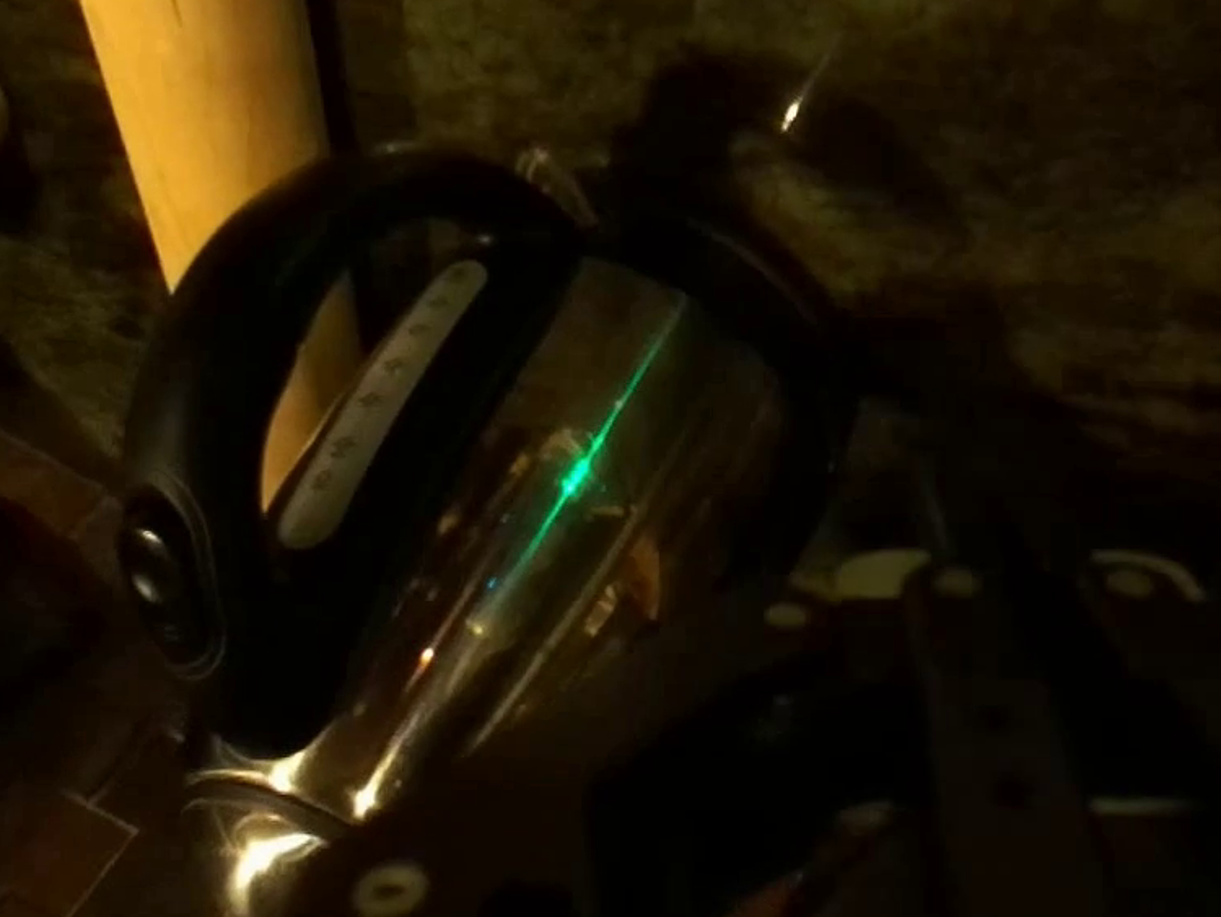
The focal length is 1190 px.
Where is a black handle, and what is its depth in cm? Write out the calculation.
Position in the image: (256, 614)
Endpoints: (167, 651), (447, 153)
Size in the image = sqrt((447 - 167)^2 + (651 - 153)^2) = 571 px
Actual size ≈ 13.5 cm
Depth = focal length * actual size / size in the image = 1190 * 13.5 / 571 = 28.1 cm
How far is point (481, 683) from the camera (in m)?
0.109
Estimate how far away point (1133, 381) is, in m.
0.383
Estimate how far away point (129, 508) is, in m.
0.249
